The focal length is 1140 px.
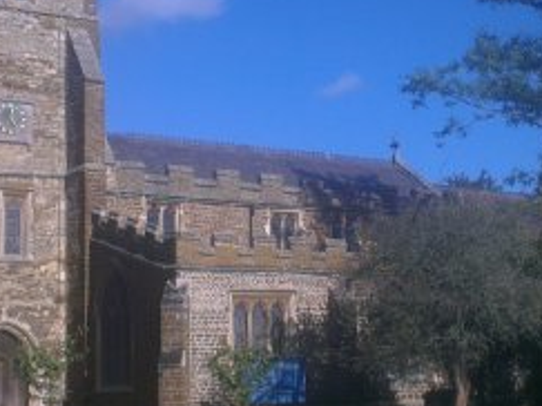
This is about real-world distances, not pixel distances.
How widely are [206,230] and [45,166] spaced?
6.52 m

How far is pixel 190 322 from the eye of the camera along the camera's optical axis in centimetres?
3210

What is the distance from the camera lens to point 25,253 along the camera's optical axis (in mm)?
36049

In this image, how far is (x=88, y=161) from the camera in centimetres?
3605

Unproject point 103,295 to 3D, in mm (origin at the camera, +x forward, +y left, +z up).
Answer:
(35235, 5114, -2831)

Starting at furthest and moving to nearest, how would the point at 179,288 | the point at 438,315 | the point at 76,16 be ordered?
the point at 76,16, the point at 179,288, the point at 438,315

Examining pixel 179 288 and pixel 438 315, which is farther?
pixel 179 288

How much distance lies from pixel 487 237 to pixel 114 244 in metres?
13.0

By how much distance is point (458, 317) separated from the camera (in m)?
25.8

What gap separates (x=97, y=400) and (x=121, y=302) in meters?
3.07

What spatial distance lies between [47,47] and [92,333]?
9.51m

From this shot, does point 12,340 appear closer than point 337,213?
Yes

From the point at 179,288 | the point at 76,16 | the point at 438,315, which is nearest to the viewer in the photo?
the point at 438,315

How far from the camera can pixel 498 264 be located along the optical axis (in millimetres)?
25841

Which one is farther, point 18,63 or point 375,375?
point 18,63

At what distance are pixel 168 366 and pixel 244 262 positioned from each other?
395cm

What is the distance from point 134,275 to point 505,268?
1243 centimetres

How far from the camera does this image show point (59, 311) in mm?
36163

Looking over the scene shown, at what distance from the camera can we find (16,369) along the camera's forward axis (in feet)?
114

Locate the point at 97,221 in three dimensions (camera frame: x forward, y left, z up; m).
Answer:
(35.66, 5.39, -0.59)

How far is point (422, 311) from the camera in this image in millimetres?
26138

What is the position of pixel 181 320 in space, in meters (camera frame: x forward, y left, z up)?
(31.72, 2.46, -3.23)

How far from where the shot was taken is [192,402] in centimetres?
3178
